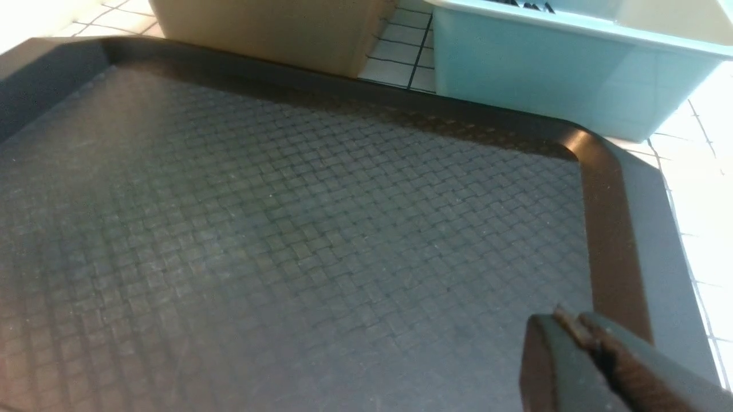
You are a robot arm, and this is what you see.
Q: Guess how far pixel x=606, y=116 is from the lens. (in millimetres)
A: Roughly 375mm from the viewpoint.
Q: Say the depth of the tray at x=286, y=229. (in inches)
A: About 11.8in.
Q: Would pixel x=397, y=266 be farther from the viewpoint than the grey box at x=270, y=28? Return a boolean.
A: False
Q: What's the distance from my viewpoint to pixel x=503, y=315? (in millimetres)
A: Estimated at 270mm.
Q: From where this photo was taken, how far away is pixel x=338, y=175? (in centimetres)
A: I'd say 33.5cm.
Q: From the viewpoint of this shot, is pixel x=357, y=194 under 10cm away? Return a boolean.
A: False
